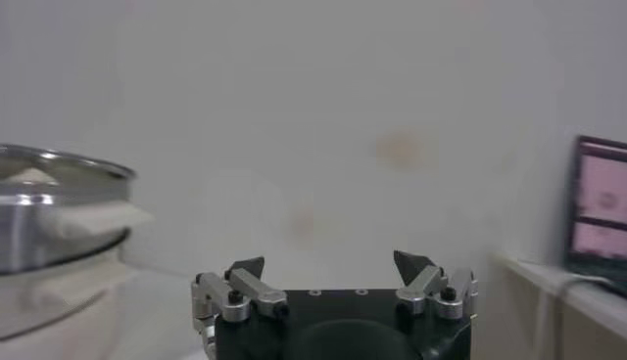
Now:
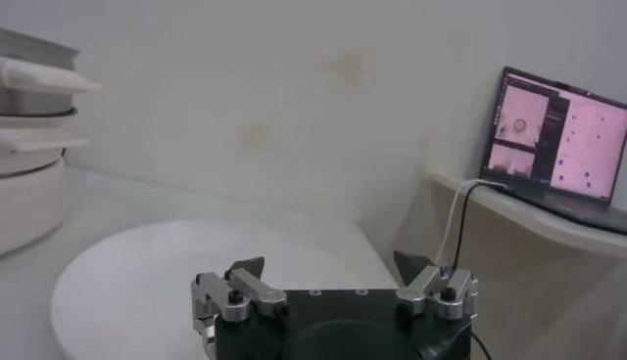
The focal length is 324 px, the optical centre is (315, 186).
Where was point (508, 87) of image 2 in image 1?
[586, 157]
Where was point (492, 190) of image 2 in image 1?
[594, 288]
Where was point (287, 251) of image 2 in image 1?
out of view
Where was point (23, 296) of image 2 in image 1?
out of view
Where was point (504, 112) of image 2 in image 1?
[584, 185]
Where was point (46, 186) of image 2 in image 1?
[94, 320]
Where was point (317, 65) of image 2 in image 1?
[367, 151]
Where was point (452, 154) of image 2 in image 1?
[526, 235]
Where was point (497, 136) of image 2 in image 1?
[580, 213]
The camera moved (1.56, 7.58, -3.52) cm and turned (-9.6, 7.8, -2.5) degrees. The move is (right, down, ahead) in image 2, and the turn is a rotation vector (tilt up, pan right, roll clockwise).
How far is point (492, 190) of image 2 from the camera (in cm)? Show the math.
Same point in image 1: (594, 288)
Lens distortion: small
Corrected for the turn = (594, 288) rotated by (9.6, -7.8, 2.5) degrees = (514, 234)
Disparity in y = 234 - 190 = 44 px
Pixels from centre = 234 - 186 = 48 px
Depth = (focal length × move down - pixels from centre × move ahead) / disparity = (324 × 7.58 - 48 × (-3.52)) / 44 = (2455.92 - (-168.96)) / 44 = 2624.88 / 44 = 59.7 cm
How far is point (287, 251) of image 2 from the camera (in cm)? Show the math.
Same point in image 1: out of view, so can't triangulate
Depth ≈ 47.5 cm
